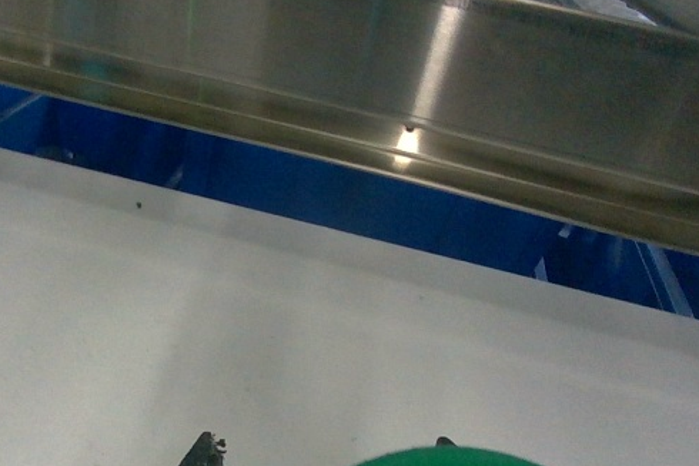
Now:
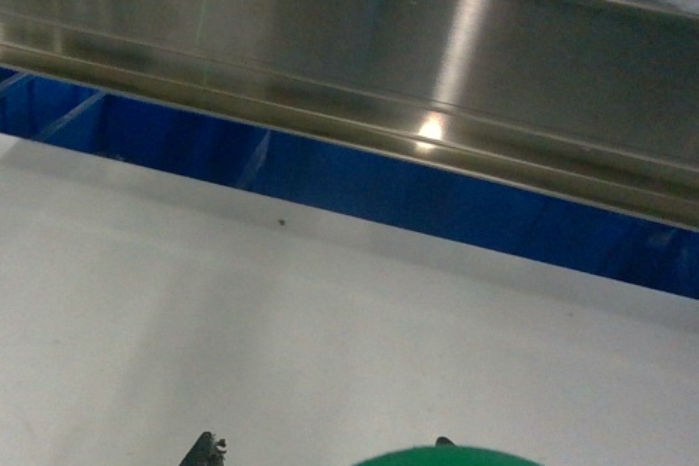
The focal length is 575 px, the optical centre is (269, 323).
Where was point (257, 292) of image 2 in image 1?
[109, 275]
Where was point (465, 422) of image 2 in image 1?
[300, 403]
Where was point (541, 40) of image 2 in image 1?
[351, 13]
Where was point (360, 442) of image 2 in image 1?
[183, 422]
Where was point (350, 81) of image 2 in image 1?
[181, 59]
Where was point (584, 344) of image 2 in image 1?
[443, 327]
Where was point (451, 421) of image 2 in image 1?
[285, 401]
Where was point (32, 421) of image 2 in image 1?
out of view
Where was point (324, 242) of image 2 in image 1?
[190, 227]
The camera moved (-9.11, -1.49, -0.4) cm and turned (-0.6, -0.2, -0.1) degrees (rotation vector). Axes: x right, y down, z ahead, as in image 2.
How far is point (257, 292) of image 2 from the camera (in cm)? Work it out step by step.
Match in image 1: (109, 275)
Lens distortion: small
With the camera's turn undone = (109, 275) rotated by (0.6, 0.2, 0.1) degrees = (111, 269)
Disparity in x = 111 - 257 = -146 px
Pixels from centre = 111 - 269 = -158 px
Depth = (focal length · move right - pixels from centre · move ahead) / disparity = (575 · (-9.11) - (-158) · (-0.4)) / (-146) = (-5238.25 - 63.2) / (-146) = -5301.45 / (-146) = 36.3 cm
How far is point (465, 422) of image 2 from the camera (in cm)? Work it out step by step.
Match in image 1: (300, 403)
Lens distortion: small
With the camera's turn undone = (300, 403) rotated by (0.6, 0.2, 0.1) degrees = (302, 397)
Disparity in x = 302 - 465 = -163 px
Pixels from centre = 302 - 269 = 33 px
Depth = (focal length · move right - pixels from centre · move ahead) / disparity = (575 · (-9.11) - 33 · (-0.4)) / (-163) = (-5238.25 - (-13.2)) / (-163) = -5225.05 / (-163) = 32.1 cm
